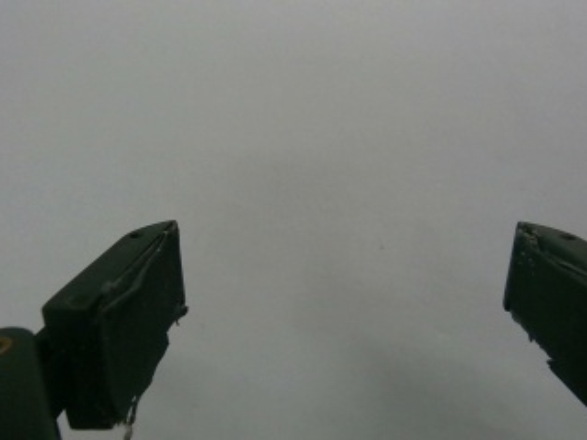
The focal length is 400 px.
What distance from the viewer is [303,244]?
0.539 ft

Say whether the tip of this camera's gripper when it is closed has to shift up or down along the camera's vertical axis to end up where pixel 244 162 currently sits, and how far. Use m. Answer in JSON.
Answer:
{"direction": "up", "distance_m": 0.036}

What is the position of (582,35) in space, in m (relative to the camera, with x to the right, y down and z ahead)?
(0.175, -0.112, 0.233)

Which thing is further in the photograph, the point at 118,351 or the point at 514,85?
the point at 514,85

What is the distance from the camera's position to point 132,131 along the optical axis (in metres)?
0.20

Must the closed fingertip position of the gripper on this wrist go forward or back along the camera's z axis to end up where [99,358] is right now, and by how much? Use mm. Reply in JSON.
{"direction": "back", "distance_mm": 46}

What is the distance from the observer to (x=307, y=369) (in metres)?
0.14

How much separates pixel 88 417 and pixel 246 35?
0.23m

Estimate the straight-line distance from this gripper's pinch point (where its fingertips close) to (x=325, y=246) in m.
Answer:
0.05

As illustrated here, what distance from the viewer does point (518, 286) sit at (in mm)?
88

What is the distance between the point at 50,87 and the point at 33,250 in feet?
0.36

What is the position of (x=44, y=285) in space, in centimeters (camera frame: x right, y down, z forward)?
(-9.8, 2.6, 16.0)

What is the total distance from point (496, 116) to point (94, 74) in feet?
0.73

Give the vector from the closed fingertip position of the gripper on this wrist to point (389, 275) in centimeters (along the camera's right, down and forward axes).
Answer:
(2.5, 1.3, 4.3)

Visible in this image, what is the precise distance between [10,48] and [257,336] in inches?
9.63

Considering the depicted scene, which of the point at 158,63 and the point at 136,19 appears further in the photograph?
the point at 136,19

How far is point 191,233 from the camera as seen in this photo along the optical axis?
0.17 meters

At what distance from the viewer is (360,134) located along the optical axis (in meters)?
0.20

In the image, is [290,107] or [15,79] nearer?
[290,107]

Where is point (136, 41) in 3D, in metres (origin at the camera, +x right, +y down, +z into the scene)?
(-0.095, -0.109, 0.244)

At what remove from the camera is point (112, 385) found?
0.07 metres

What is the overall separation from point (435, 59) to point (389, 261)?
13.5cm

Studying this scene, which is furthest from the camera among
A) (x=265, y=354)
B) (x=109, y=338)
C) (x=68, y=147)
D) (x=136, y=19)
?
(x=136, y=19)

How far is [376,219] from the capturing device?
0.556 feet

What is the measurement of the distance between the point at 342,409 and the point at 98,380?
88mm

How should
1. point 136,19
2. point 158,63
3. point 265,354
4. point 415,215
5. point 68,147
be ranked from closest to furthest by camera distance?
point 265,354
point 415,215
point 68,147
point 158,63
point 136,19

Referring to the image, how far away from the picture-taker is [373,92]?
212mm
